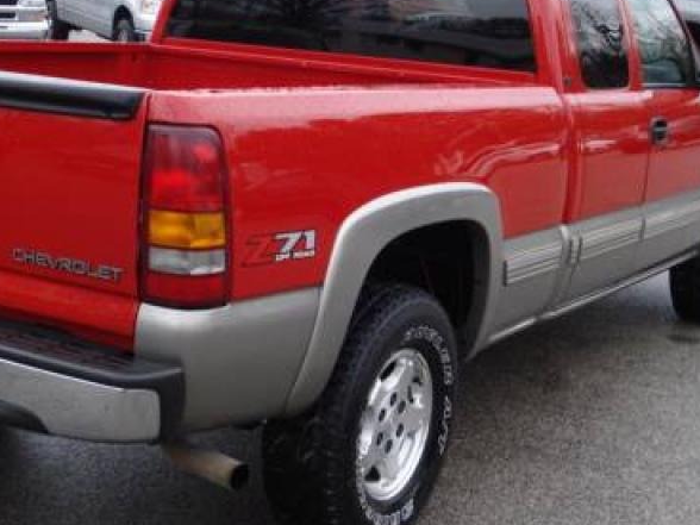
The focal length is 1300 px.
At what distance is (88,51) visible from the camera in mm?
5378

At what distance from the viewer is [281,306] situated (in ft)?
10.8

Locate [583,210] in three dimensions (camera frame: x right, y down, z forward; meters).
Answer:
(0.88, -0.20, 4.96)

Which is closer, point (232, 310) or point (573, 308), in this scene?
point (232, 310)

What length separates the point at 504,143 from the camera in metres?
4.27

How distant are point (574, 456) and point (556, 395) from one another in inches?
29.5

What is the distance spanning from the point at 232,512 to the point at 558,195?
162 centimetres

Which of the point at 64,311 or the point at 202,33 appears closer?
the point at 64,311

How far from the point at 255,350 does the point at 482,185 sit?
1.22 meters

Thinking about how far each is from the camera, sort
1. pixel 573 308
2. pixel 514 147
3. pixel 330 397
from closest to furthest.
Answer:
pixel 330 397 < pixel 514 147 < pixel 573 308

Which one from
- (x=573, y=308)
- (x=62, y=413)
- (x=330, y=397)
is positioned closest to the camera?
(x=62, y=413)

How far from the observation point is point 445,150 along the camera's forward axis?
3957mm

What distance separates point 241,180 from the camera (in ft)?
10.3

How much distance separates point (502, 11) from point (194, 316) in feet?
7.19

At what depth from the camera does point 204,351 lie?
3.13 meters

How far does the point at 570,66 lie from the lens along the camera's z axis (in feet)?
15.8

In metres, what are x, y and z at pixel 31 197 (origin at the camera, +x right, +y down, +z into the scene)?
(-0.79, -0.16, 3.19)

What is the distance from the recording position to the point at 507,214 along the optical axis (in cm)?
437

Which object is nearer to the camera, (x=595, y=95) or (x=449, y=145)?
(x=449, y=145)

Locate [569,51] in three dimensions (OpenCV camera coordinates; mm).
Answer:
(801, -770, 4805)

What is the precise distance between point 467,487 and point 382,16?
179 centimetres

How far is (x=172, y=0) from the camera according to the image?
216 inches

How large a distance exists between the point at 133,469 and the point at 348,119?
1.64 m
